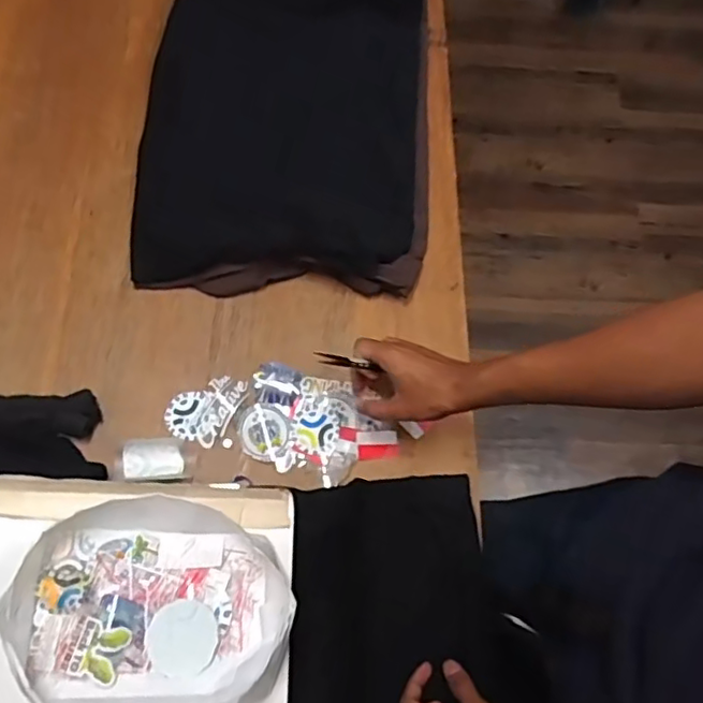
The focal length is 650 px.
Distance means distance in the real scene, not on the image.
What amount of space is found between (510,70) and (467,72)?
0.426 feet

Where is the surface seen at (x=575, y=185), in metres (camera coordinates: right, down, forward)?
(0.623, -0.459, 1.878)

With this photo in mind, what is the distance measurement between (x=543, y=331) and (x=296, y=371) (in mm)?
1087

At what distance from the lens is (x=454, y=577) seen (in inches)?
27.05

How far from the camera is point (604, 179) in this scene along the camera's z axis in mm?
1903

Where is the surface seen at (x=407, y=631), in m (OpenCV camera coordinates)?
(0.058, 0.293, 0.663)

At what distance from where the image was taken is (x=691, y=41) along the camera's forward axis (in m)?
2.084

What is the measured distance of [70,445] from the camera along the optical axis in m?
0.679

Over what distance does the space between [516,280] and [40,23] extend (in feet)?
4.034

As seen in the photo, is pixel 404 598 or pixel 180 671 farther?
pixel 404 598

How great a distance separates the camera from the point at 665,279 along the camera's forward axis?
179.1cm

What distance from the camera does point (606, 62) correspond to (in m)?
2.037

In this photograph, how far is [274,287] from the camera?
0.782m

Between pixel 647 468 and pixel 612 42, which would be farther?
pixel 612 42

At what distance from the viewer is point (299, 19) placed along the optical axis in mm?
898

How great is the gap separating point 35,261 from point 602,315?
1.421m

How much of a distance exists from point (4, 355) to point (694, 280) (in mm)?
1717

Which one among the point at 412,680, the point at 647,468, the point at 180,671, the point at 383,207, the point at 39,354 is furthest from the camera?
the point at 647,468

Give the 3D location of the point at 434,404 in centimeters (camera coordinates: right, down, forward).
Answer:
(7.9, 5.2, 63.0)

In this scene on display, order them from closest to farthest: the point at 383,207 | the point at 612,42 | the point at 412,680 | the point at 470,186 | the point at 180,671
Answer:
the point at 180,671 < the point at 412,680 < the point at 383,207 < the point at 470,186 < the point at 612,42

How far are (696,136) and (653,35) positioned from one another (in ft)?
1.159

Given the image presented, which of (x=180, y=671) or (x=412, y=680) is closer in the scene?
(x=180, y=671)

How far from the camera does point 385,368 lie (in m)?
0.654
